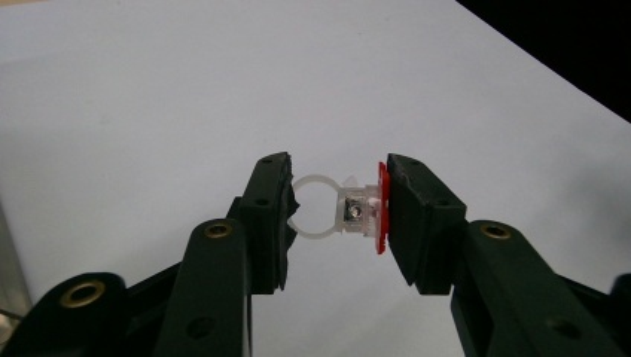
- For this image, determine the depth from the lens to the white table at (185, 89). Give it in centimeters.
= 23.6
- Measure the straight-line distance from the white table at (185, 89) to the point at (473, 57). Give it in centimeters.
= 29.7
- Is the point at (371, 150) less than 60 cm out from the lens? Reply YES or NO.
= YES
